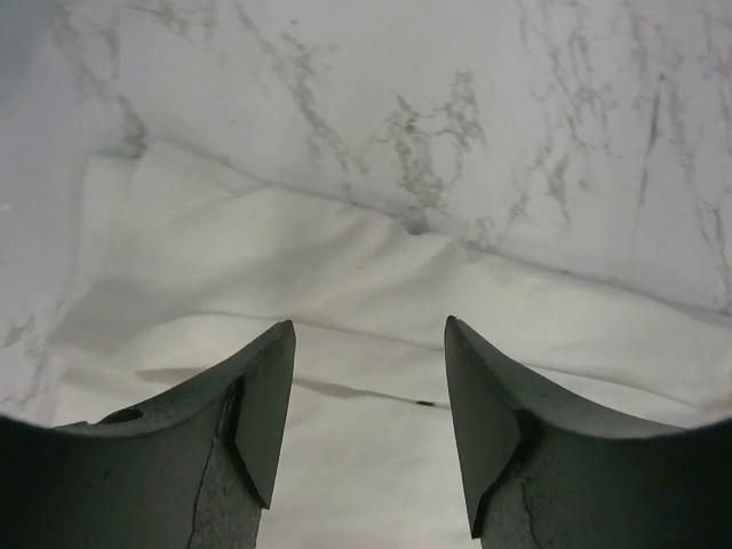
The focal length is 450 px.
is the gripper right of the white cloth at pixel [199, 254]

Yep.

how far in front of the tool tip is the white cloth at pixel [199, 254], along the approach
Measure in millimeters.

In the gripper's forward direction, the gap from the tips to the white cloth at pixel [199, 254] measures 85 millimeters.

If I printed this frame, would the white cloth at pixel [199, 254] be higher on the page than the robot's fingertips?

Yep.

